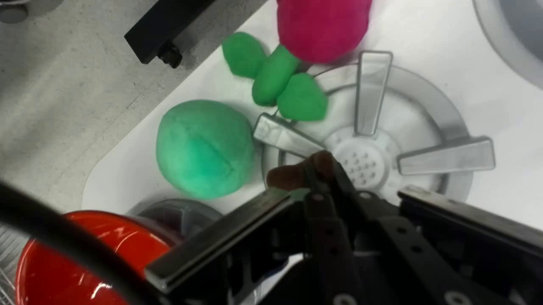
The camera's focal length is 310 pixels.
> In the real world, how wide is the green round toy seen at (204, 139) in cm? Round it.
6 centimeters
> Please report the distance between the lens and the pink toy seen at (321, 24). I need it in cm. Round it.
17 centimeters
> Find the depth of the green round toy seen at (204, 139). I need it in cm. Round it.
18 centimeters
